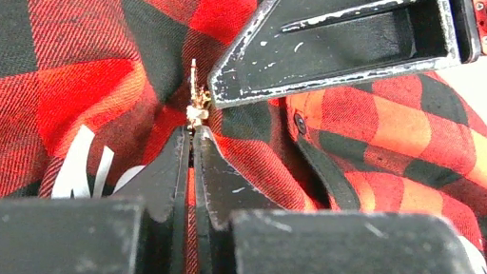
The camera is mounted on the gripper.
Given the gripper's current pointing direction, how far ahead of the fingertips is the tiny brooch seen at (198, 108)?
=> 0.6 cm.
